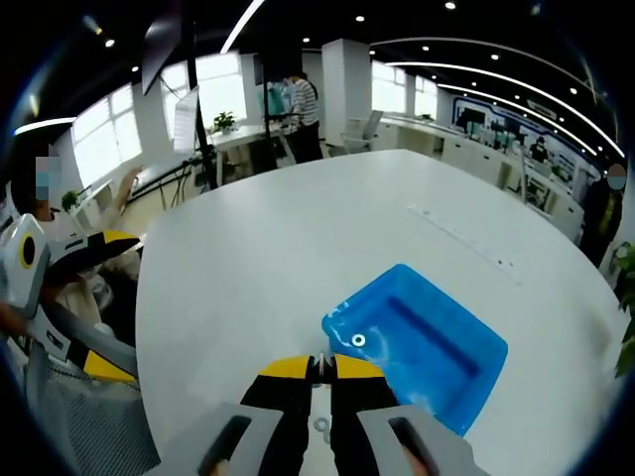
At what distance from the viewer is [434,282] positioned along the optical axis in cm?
27.6

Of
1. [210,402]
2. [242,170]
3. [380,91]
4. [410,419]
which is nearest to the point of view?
[410,419]

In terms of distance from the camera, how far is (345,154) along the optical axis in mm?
1988

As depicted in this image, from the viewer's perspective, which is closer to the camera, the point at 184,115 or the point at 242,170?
the point at 184,115

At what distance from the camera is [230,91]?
283.8 cm

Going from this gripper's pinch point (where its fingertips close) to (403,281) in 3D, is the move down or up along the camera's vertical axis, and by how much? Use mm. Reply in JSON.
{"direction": "up", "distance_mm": 29}

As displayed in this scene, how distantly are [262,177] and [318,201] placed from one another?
0.277 meters

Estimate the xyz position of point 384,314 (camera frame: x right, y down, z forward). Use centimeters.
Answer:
(7.7, 7.4, 23.8)

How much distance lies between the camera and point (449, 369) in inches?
6.85

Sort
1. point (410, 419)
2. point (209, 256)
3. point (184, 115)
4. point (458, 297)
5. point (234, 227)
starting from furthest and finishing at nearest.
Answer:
point (184, 115)
point (234, 227)
point (209, 256)
point (458, 297)
point (410, 419)

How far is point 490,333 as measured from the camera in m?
0.150

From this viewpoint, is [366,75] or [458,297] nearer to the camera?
[458,297]

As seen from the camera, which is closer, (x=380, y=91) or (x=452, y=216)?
(x=452, y=216)

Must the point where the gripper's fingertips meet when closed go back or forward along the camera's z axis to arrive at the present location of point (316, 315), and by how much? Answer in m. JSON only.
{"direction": "forward", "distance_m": 0.120}

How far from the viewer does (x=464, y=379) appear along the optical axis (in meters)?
0.160

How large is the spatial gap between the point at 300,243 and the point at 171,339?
0.255m

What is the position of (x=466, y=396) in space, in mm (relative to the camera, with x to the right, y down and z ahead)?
(150, 146, 137)

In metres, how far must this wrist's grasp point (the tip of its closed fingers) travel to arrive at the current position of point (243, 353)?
0.131

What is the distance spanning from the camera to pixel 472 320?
0.167 meters

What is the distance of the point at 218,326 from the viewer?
0.231 m

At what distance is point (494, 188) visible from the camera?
602mm

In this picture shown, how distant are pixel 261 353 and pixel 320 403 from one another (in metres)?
0.085

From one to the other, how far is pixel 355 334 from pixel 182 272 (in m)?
0.298

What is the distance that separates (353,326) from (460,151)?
2.602 meters

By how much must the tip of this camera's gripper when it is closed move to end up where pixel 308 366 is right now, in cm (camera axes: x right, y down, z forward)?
(-1.0, -0.9, -3.8)

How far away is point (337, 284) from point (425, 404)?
19.0cm

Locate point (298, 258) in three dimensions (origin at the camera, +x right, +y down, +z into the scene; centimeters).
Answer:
(-3.4, 0.8, 32.6)
